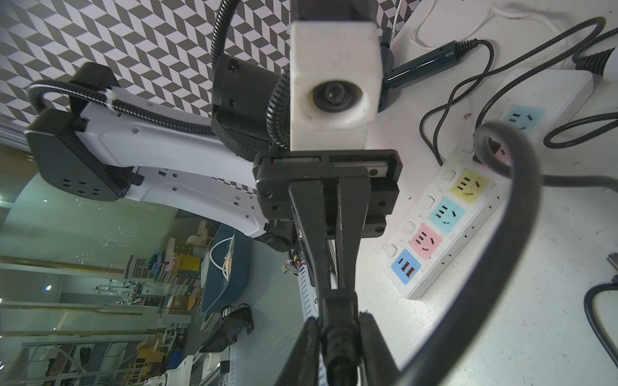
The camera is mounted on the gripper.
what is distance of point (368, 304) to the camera 34.6 cm
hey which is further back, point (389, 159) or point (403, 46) point (403, 46)
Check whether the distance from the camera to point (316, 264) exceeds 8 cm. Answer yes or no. yes
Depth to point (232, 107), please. 17.8 cm
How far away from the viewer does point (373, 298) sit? 34.2 cm
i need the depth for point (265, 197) 14.5 cm
